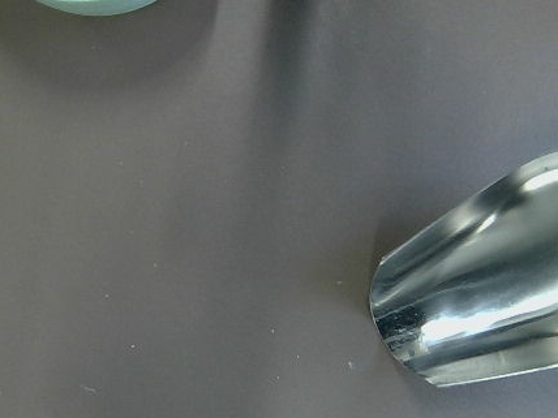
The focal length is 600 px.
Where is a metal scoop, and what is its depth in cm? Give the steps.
Position in the image: (520, 271)
Edge pixels: (504, 176), (542, 370)
Size in pixels = sqrt((542 - 504)^2 + (370 - 176)^2) = 198 px
True size: about 9.4 cm
Distance from the camera = focal length * true size / size in pixels = 600 * 9.4 / 198 = 28.5 cm
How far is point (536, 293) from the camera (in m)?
0.28
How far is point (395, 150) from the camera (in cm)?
32.4
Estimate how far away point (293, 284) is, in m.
0.32
